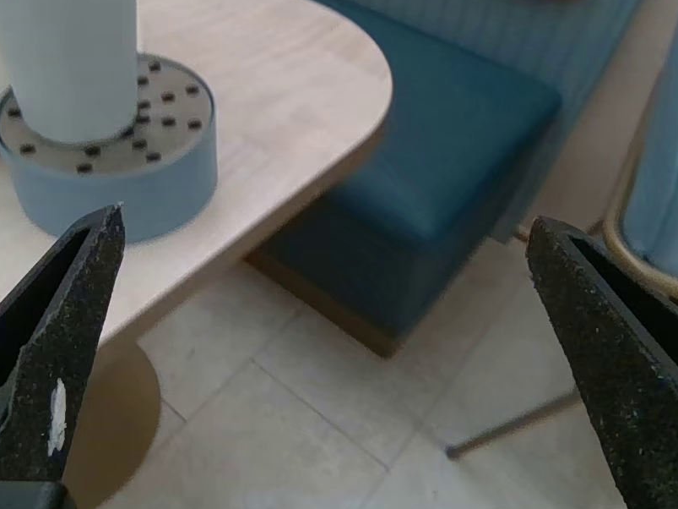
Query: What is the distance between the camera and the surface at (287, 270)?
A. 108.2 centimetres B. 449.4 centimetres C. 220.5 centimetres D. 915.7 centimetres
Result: A
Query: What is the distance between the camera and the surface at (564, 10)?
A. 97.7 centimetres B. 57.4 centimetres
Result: A
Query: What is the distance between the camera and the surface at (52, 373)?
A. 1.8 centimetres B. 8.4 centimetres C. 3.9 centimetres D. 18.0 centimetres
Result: B
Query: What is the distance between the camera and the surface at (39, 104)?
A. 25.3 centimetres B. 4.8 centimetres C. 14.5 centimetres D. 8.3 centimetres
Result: A
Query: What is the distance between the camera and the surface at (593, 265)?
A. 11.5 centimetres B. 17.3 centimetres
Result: A
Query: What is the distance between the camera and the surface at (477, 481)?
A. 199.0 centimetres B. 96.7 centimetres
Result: B
